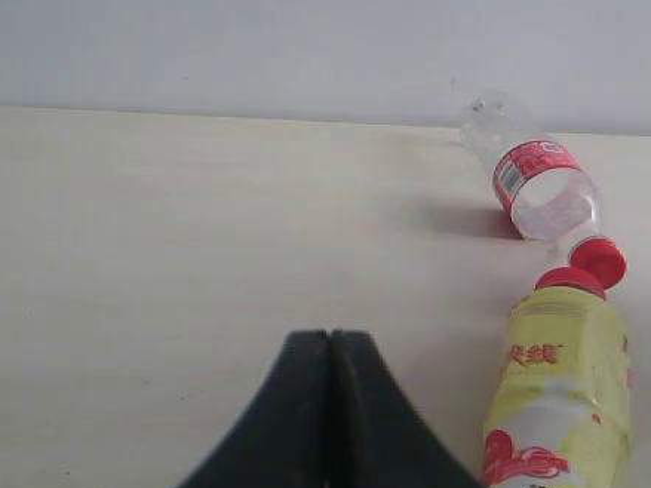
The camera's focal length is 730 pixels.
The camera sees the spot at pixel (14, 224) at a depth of 49.8 centimeters.
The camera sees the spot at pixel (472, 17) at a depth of 65.6 centimeters.
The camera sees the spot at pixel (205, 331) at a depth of 42.6 centimeters.
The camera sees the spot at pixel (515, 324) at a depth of 38.5 centimeters.
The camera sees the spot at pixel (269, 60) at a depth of 65.7 centimeters.
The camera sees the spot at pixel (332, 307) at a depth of 45.6 centimeters.
